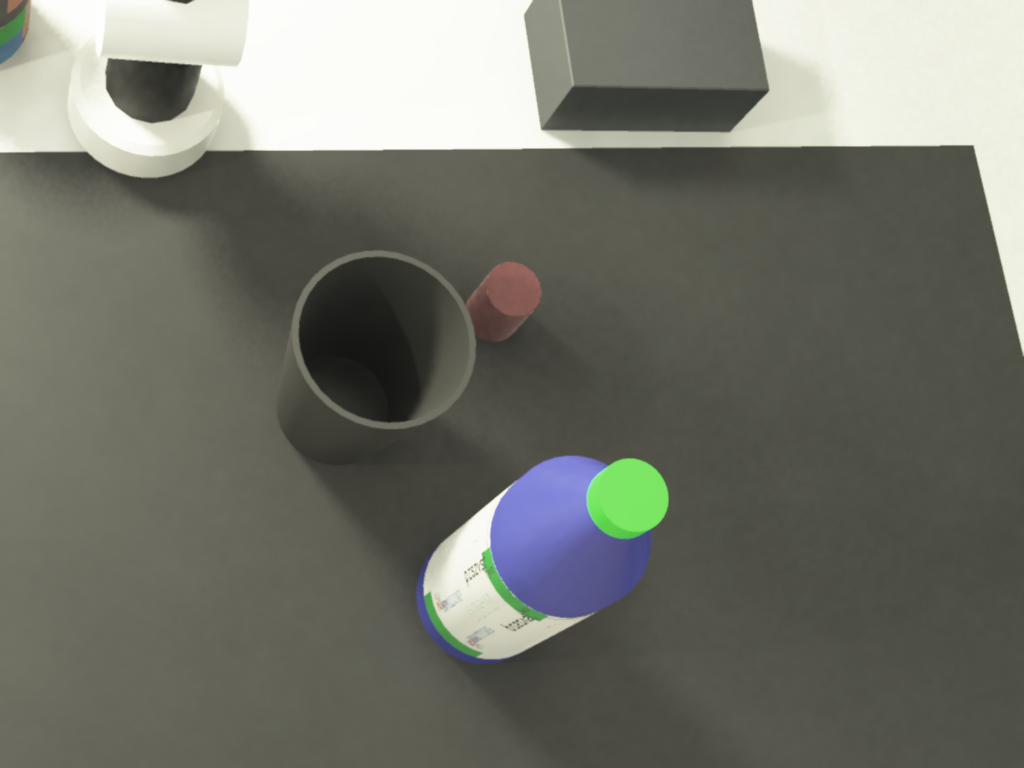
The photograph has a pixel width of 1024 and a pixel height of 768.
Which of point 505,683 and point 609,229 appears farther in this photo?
point 609,229

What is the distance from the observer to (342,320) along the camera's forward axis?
869 mm

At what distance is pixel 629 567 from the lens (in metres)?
0.741

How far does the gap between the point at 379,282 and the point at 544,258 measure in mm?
155

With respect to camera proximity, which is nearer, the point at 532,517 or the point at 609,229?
the point at 532,517

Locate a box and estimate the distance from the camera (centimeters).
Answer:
[644,64], 95.8 centimeters

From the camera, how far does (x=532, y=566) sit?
74.0cm

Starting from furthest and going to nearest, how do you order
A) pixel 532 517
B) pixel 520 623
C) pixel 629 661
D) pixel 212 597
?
1. pixel 629 661
2. pixel 212 597
3. pixel 520 623
4. pixel 532 517

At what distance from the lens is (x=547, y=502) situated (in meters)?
0.735

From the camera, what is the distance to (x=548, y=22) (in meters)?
0.971

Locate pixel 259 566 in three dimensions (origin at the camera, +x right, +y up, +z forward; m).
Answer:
(-0.125, -0.090, 0.865)

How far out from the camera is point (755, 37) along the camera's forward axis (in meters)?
0.987

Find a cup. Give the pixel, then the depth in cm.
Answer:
(372,356), 89.9 cm

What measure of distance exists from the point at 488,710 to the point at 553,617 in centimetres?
12.9

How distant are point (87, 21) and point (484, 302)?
0.259m

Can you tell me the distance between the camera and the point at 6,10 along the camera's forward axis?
0.849 metres

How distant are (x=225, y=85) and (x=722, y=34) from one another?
0.277m

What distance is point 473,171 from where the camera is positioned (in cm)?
96.9

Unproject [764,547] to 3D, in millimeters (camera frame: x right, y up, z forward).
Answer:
(138, -89, 953)
